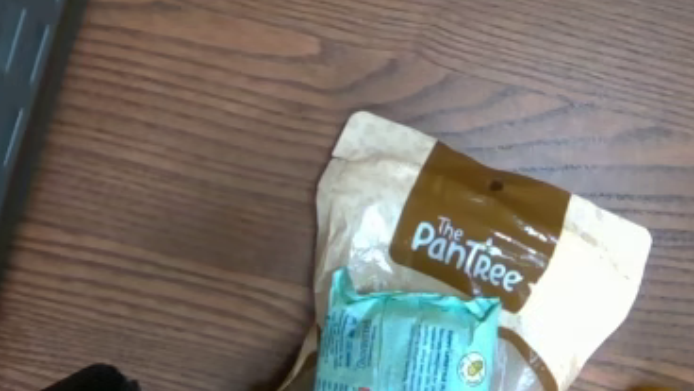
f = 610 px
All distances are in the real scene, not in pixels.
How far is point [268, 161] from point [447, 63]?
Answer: They're about 103 millimetres apart.
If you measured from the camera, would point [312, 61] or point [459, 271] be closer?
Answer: It's point [459, 271].
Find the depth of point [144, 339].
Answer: Roughly 310 millimetres from the viewpoint.
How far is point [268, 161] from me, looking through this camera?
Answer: Looks like 311 millimetres.
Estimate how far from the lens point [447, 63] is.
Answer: The camera is 307 millimetres from point [447, 63].
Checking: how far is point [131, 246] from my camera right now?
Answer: Somewhere near 313 millimetres.
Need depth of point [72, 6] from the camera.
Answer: I'd say 311 millimetres.
